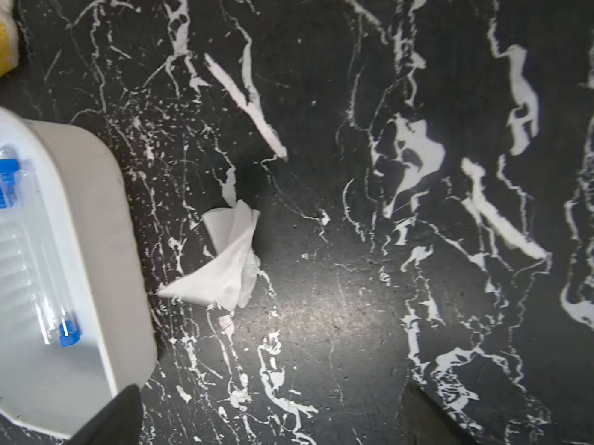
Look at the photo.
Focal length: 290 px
To point right at the white tray at <105, 207>, the image-frame shift for the gripper is up.
Laterally, the white tray at <105, 207> lies away from the gripper tips by 0.121 meters to the left.
The left-right offset of the tissue at <229, 259> with respect to the end effector is 0.036 meters to the left.
The along-axis distance from the fingertips to the white tray at <105, 207> works out to 0.129 meters.
